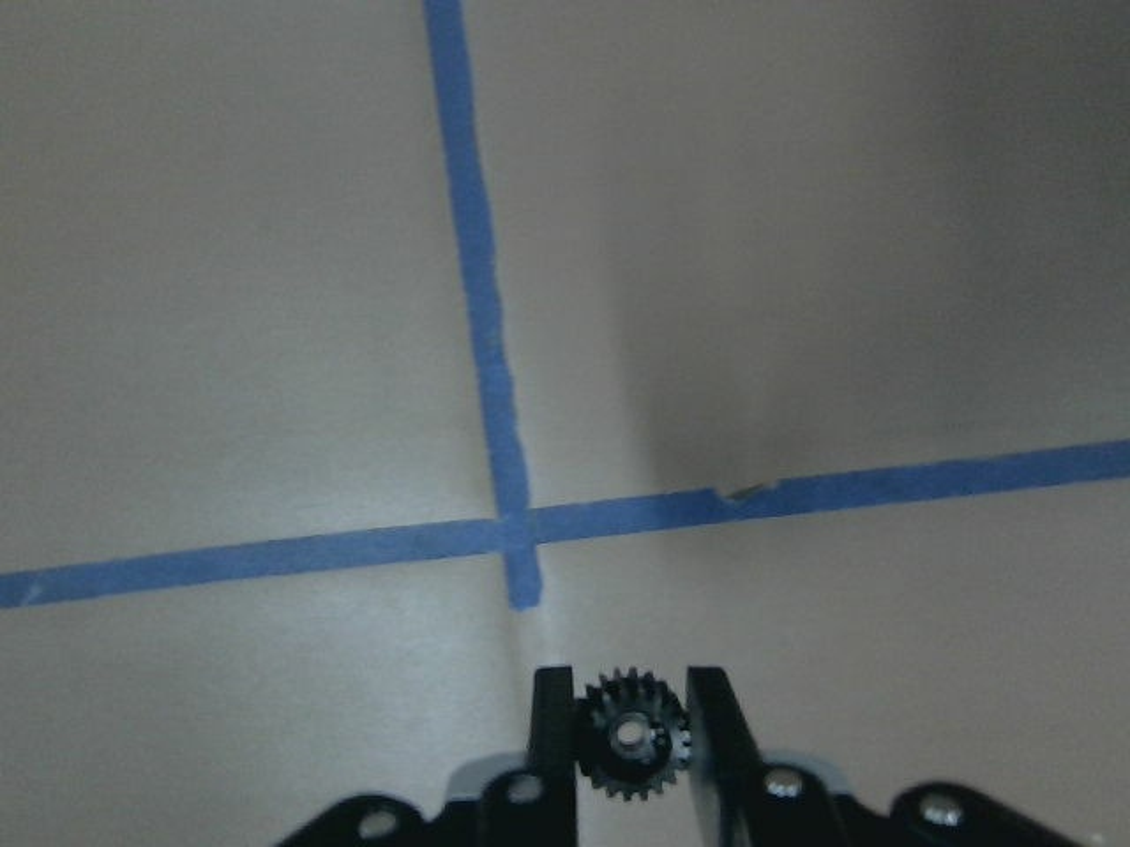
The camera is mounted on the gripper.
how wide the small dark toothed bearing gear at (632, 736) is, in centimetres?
1.8 cm.
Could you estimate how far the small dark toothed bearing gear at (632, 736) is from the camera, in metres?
0.137 m.
